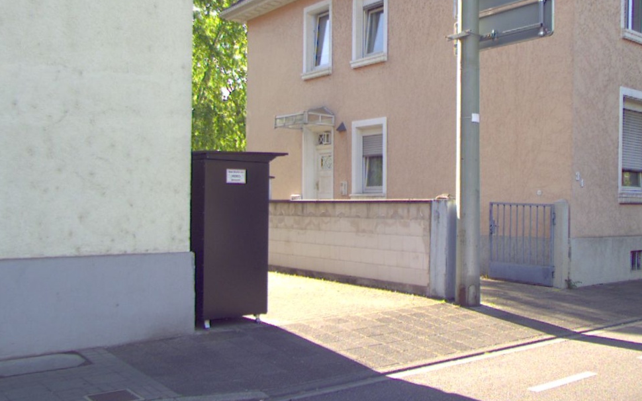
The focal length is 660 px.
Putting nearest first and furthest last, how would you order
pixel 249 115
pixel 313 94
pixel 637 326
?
pixel 637 326 → pixel 313 94 → pixel 249 115

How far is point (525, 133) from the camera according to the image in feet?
41.7

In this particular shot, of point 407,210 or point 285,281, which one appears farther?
point 285,281

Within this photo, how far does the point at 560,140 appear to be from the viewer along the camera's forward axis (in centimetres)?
1216

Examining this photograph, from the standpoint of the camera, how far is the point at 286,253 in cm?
1325

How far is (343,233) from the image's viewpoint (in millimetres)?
11799

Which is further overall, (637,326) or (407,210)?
(407,210)

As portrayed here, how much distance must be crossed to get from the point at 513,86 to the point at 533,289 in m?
4.11

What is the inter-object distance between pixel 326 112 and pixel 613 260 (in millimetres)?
8054

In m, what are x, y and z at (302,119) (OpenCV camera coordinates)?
(-0.45, -2.02, 17.11)

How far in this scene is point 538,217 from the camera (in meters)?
12.4

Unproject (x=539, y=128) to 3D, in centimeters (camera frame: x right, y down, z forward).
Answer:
(422, -133, 1248)

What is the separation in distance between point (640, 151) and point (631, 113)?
2.96 feet

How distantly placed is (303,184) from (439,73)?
5692 mm

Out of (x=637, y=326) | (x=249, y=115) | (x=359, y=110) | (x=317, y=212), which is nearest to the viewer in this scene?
(x=637, y=326)

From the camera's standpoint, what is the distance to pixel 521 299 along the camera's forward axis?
33.1 feet

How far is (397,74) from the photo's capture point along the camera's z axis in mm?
15605

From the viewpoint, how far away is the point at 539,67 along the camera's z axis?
12.5 m

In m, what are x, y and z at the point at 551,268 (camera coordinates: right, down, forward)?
(4.24, 1.21, 11.84)

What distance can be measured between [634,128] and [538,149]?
2737mm

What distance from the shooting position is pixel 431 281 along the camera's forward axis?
10.0 metres

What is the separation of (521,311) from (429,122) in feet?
21.1

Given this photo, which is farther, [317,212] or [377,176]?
[377,176]
